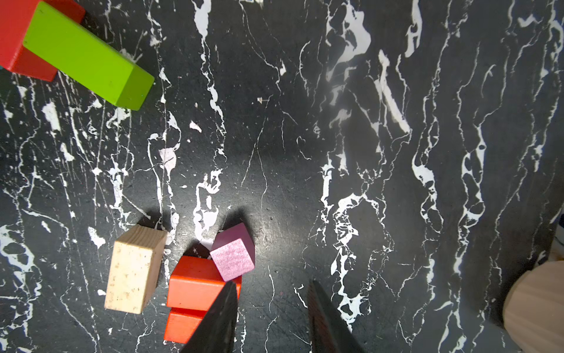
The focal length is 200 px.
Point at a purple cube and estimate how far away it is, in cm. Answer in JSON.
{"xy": [232, 251], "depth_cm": 16.5}
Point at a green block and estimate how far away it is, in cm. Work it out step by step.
Pixel: (57, 39)
Opposite edges: (74, 79), (99, 39)
Apparent size = √((99 − 74)² + (79 − 39)²) = 47 px
True size ≈ 3.0 cm
Depth = focal length × true size ÷ apparent size = 200 × 3.0 ÷ 47 = 12.8 cm
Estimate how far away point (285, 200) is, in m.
0.192
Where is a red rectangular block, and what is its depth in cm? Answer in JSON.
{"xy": [196, 283], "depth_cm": 16.7}
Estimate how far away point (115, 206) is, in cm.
17.8
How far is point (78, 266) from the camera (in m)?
0.186
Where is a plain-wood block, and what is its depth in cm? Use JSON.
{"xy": [139, 246], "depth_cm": 15.8}
